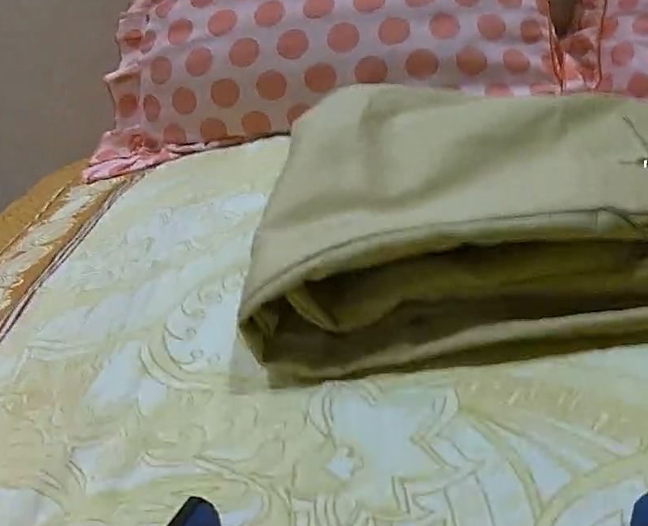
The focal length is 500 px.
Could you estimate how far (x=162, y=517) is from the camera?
116 millimetres

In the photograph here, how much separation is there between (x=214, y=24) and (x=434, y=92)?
234 millimetres

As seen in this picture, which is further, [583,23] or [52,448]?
[583,23]

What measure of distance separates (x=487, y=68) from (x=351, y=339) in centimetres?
34.7

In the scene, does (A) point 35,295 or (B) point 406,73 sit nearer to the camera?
(A) point 35,295

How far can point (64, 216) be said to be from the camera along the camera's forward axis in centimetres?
38.5

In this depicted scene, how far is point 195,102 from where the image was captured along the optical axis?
0.449 meters

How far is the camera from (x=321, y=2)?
0.411 metres

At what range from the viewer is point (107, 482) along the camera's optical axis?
0.426ft

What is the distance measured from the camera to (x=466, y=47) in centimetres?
40.5

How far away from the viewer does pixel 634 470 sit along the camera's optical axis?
0.102 meters

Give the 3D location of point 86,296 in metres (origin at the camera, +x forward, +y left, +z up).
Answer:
(0.241, 0.126, -0.011)

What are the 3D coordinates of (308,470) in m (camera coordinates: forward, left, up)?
(0.124, 0.006, -0.055)

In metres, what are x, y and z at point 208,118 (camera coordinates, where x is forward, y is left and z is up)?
(0.455, 0.113, 0.140)

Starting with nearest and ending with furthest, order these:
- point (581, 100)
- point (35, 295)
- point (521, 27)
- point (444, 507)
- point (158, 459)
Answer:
point (444, 507)
point (158, 459)
point (35, 295)
point (581, 100)
point (521, 27)

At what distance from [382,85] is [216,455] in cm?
26.6

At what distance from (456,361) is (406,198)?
104 millimetres

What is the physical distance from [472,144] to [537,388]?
166 millimetres

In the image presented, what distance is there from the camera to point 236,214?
0.294m

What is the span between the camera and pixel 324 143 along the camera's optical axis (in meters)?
0.268

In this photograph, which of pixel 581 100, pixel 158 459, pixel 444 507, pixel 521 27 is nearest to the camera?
pixel 444 507

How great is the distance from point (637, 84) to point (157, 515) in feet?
1.675

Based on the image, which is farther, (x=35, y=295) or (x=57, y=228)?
(x=57, y=228)
